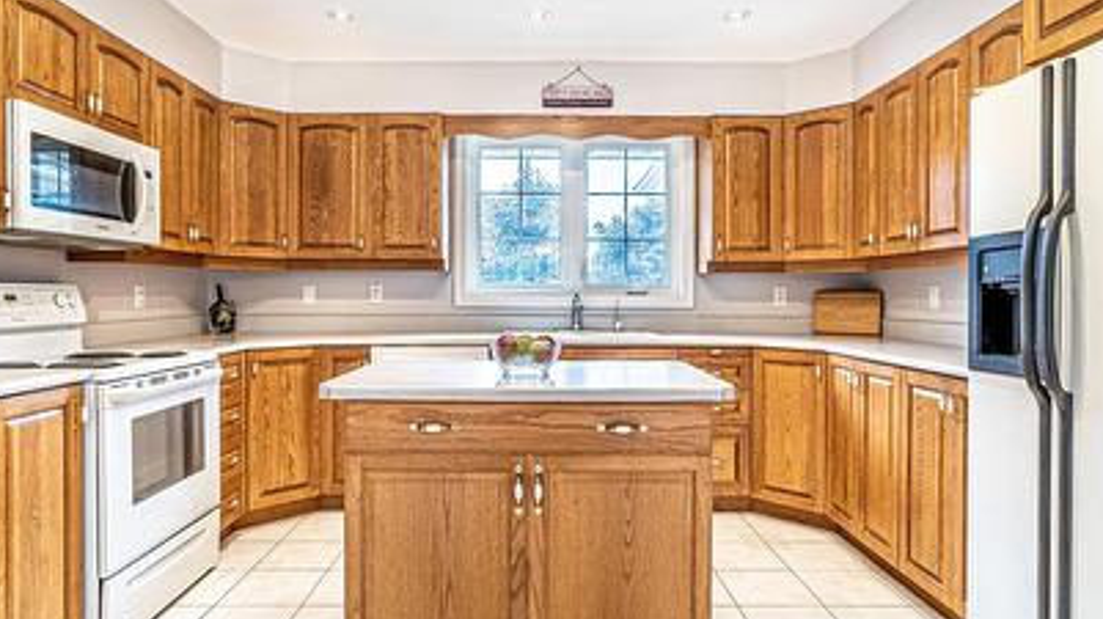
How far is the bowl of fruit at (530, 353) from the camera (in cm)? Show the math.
Endpoints: (491, 352), (560, 352)
True size ≈ 20.6 cm
Size in pixels = 560 − 491 = 69 px
Focal length ≈ 720 px
Depth = focal length × true size ÷ size in pixels = 720 × 20.6 ÷ 69 = 215.0 cm
